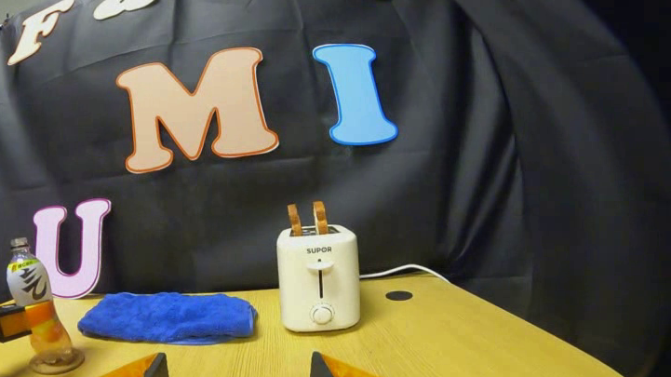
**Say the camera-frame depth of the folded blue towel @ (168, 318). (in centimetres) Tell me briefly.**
40.7 centimeters or so.

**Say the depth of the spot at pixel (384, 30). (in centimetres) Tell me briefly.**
72.3 centimeters or so.

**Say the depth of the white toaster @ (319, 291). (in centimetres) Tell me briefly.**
41.5 centimeters or so.

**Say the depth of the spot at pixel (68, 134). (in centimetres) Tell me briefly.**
58.0 centimeters or so.

